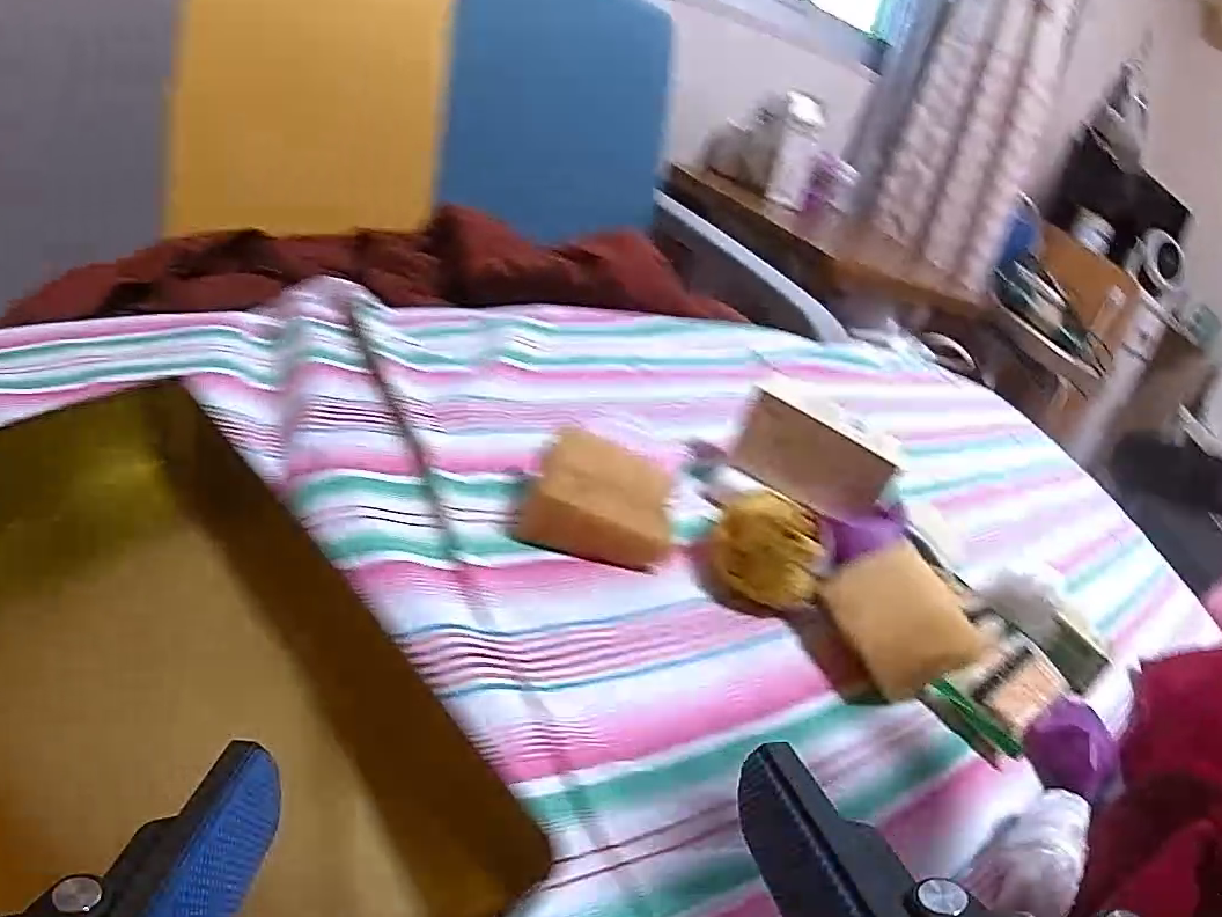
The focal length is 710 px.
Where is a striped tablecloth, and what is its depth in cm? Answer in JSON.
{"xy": [640, 902], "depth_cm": 20.7}
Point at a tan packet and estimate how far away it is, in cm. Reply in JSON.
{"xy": [600, 514], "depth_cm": 32.2}
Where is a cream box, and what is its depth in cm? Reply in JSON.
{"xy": [814, 445], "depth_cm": 37.3}
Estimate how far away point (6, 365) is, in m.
0.373
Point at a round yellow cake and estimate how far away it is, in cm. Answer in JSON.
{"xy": [762, 549], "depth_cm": 31.9}
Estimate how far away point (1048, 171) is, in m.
1.545
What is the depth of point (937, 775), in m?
0.274
